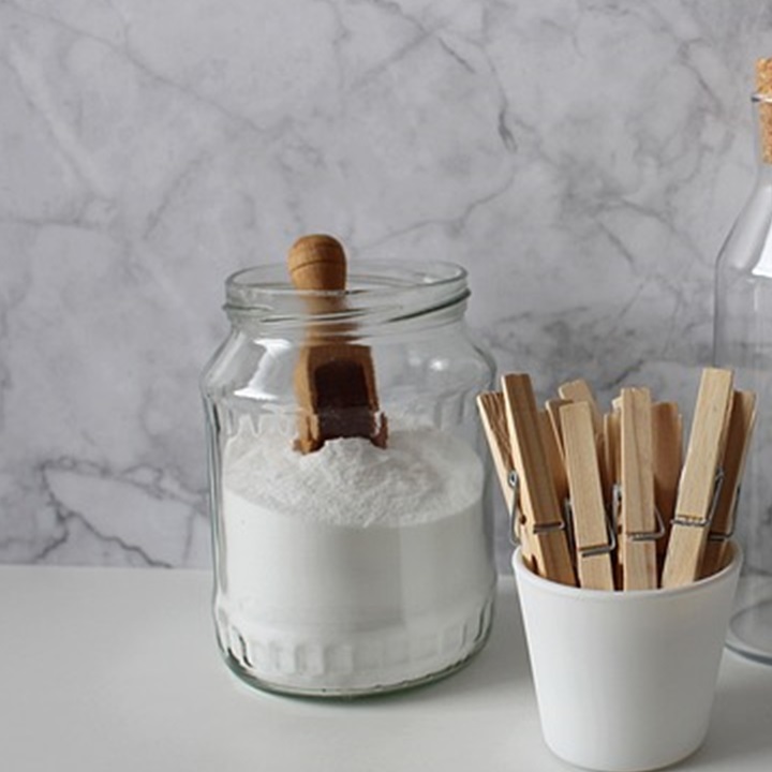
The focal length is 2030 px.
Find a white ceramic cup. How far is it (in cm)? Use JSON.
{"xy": [624, 668], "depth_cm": 78.6}
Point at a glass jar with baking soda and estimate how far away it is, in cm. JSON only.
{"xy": [345, 475], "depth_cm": 84.2}
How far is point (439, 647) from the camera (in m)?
0.865
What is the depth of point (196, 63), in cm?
93.2
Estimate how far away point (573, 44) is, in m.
0.925
